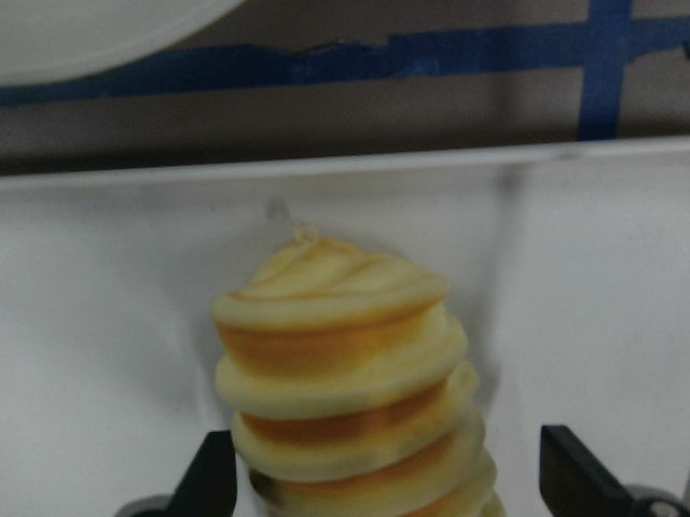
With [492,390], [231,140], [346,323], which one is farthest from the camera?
[492,390]

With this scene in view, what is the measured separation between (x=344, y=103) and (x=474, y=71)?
0.03 m

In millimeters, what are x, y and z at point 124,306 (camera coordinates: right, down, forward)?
(-66, 15, 146)

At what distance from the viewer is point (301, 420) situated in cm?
11.1

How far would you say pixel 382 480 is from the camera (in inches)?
4.51

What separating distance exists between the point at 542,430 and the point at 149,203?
4.98 inches

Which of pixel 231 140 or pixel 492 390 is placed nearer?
pixel 231 140

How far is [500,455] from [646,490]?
54 millimetres

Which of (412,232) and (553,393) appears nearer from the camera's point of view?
(412,232)

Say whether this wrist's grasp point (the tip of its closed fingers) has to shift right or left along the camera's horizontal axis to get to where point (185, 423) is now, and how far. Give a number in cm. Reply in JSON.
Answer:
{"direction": "left", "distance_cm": 6.5}

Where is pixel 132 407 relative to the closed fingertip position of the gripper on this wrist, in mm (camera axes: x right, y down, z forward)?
(-82, -11, 1)

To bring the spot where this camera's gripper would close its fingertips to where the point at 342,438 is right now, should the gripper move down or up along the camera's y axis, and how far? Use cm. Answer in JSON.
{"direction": "up", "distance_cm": 1.9}

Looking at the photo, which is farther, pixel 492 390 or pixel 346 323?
pixel 492 390

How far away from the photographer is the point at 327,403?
0.11 meters

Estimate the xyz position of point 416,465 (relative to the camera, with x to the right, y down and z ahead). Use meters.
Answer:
(0.015, 0.049, 0.117)

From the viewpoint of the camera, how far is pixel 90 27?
0.331 feet

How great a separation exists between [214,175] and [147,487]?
0.391 ft

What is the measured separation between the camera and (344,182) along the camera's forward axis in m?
0.13

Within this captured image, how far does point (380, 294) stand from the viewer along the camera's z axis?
10.8 cm

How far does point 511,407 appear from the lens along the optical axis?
0.16 metres

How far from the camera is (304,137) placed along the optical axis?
0.13 metres

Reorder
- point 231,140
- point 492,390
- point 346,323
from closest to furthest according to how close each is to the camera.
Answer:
1. point 346,323
2. point 231,140
3. point 492,390

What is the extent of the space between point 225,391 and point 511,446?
3.91 inches

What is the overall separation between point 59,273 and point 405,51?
113mm

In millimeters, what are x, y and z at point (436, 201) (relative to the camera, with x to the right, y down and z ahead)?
(22, -14, 131)

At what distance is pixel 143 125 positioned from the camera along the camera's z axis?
12.6 cm

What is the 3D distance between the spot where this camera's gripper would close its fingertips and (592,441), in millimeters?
68
